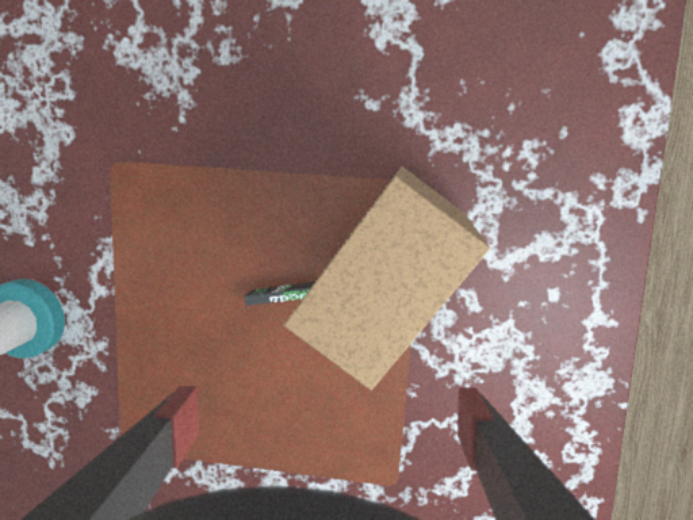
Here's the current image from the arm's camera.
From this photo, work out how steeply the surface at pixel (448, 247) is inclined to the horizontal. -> around 0 deg
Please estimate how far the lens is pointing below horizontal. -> around 76 deg
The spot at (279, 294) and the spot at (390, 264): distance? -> around 0.212 metres
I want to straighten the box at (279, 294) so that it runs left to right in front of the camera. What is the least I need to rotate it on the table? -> around 10 deg
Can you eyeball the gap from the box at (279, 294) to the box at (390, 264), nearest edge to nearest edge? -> around 0.009 metres
